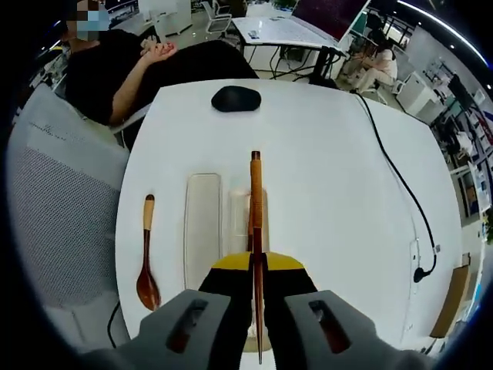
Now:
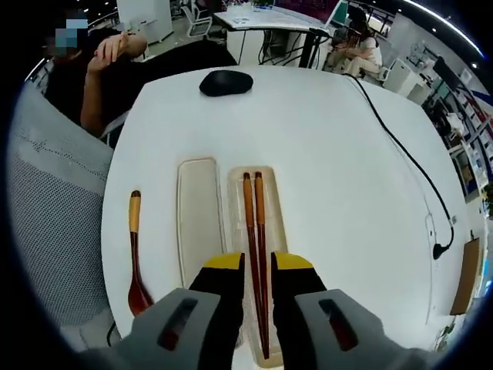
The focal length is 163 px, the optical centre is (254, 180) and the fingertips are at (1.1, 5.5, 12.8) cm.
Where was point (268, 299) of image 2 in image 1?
[261, 300]
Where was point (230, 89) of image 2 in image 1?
[239, 106]
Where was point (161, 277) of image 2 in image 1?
[166, 270]
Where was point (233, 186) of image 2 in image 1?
[232, 202]
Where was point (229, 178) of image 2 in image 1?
[229, 195]
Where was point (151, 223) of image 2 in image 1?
[162, 224]
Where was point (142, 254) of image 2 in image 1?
[152, 248]
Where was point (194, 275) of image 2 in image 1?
[202, 275]
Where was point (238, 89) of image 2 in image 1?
[247, 106]
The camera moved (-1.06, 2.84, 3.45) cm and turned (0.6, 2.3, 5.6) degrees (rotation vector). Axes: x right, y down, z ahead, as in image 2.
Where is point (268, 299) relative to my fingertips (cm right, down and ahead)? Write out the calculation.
Match in image 1: (261, 300)
Lens distortion: too large to triangulate
Depth by eye ≈ 13.4 cm
Right of the camera ≈ 1.4 cm
Down from the camera ≈ 12.2 cm
Offset = (right, down, depth) - fingertips = (1.4, 12.2, 13.4) - (1.1, 5.5, 12.8) = (0.3, 6.7, 0.6) cm
Between the fingers? no
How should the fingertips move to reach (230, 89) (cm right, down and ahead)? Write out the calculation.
Match in image 1: (239, 106)
Lens distortion: too large to triangulate
Depth by eye ≈ 26.1 cm
Right of the camera ≈ -4.4 cm
Down from the camera ≈ -16.4 cm
Offset = (right, down, depth) - fingertips = (-4.4, -16.4, 26.1) - (1.1, 5.5, 12.8) = (-5.5, -21.9, 13.3) cm
Between the fingers? no
